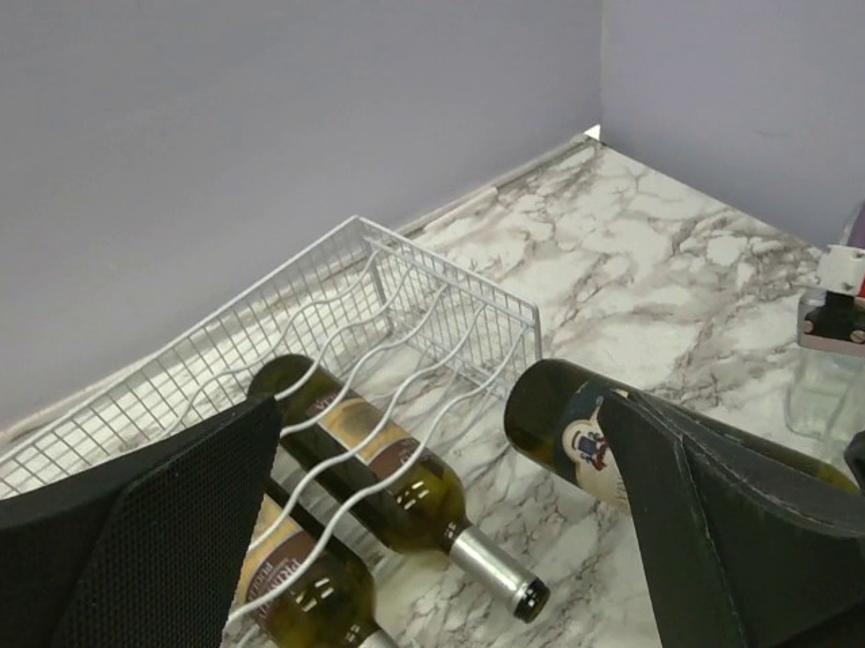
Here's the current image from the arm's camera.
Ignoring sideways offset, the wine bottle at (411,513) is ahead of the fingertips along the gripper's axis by 84 mm.
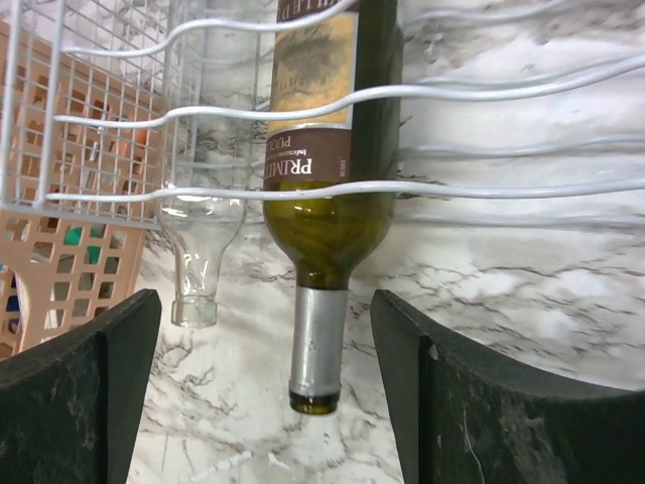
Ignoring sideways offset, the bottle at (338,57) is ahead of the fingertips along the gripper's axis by 127 mm.
